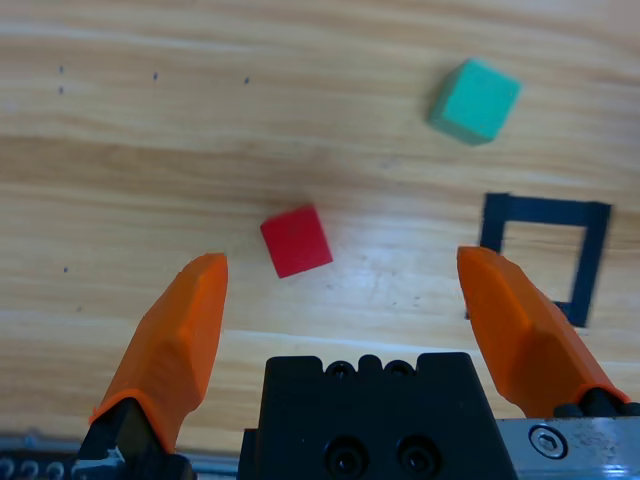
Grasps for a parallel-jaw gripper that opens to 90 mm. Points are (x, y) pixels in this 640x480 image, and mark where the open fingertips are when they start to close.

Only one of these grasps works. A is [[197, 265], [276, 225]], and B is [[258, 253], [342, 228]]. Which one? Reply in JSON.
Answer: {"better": "B", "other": "finger_hits_object"}

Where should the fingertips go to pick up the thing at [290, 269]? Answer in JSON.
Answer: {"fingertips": [[260, 249], [337, 222]]}

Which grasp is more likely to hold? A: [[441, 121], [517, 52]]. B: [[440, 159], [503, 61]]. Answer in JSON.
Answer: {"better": "B", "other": "finger_hits_object"}

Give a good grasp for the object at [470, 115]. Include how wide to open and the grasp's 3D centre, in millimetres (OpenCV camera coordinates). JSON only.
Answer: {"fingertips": [[422, 74], [509, 131]], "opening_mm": 76, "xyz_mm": [106, -101, 281]}

